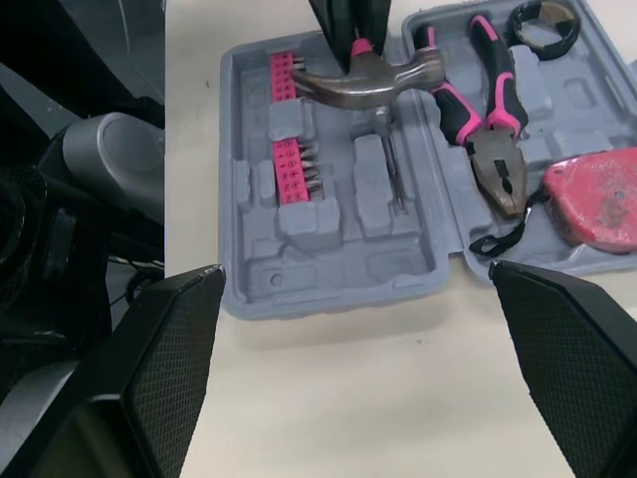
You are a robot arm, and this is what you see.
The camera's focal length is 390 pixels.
* **pixel (506,309)-pixel (292,165) closer to camera:** pixel (506,309)
* **depth of pixel (372,368):** 7.6in
* **pixel (615,53) distance from lens:** 9.2in
* **camera distance the black tape roll at (541,26) minus pixel (592,248):** 2.8in
